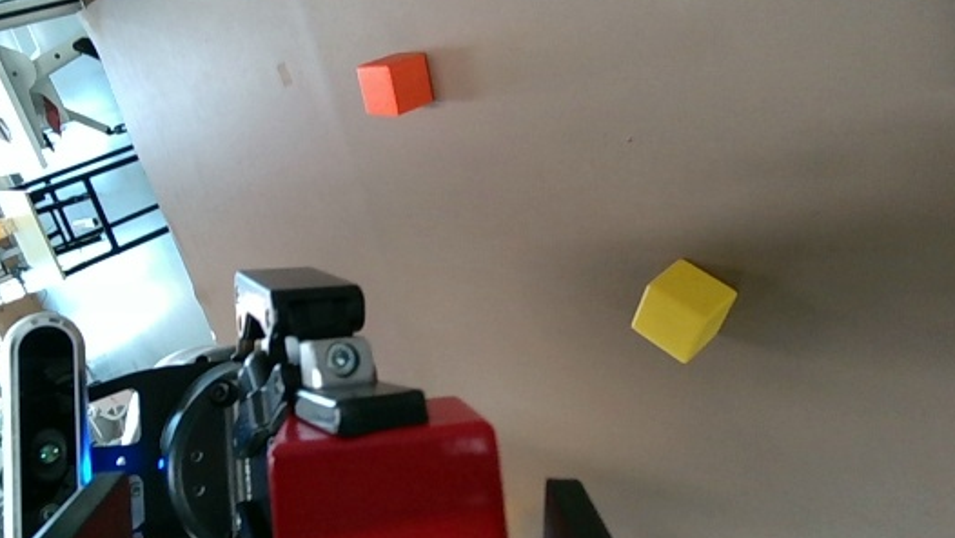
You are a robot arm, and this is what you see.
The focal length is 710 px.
* **fingertip-to-red block @ (389,517) distance:** 0.6 in.
* **the yellow cube z distance from camera:** 20.3 in.
* **the yellow cube sideways correction:** Right 9.0 in.
